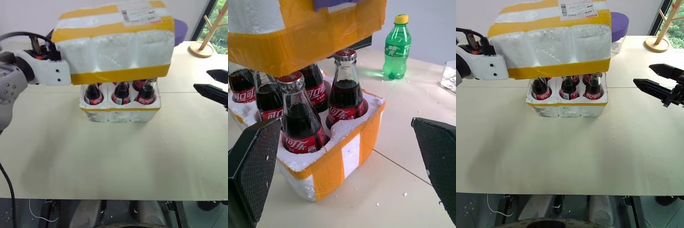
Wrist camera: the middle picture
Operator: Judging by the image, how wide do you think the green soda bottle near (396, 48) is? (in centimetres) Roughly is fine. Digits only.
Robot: 6
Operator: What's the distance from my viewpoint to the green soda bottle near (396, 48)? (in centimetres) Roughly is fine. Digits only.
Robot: 47
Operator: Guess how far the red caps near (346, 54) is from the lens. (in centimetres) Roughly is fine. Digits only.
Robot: 22
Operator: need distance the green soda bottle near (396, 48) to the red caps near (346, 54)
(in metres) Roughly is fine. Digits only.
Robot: 0.31
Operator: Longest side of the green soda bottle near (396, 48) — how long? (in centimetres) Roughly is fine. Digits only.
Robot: 16
